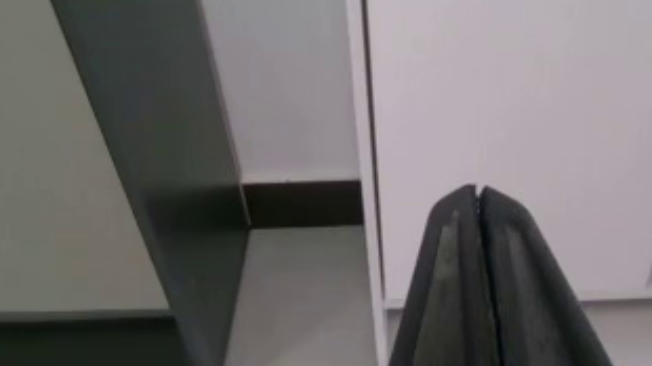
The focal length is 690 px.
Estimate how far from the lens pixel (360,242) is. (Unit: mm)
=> 925
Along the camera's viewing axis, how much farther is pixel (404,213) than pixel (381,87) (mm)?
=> 78
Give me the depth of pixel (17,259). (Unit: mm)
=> 636
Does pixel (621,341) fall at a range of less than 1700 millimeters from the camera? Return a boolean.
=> True
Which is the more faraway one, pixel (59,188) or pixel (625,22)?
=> pixel (59,188)
